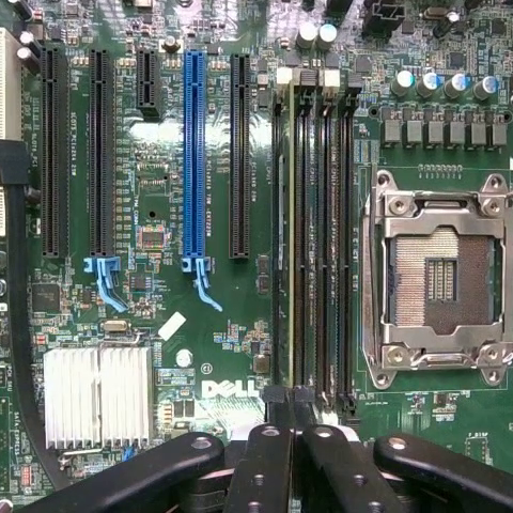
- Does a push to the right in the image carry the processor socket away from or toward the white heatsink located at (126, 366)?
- away from
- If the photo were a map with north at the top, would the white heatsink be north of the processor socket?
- no
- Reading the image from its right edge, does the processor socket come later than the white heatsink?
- no
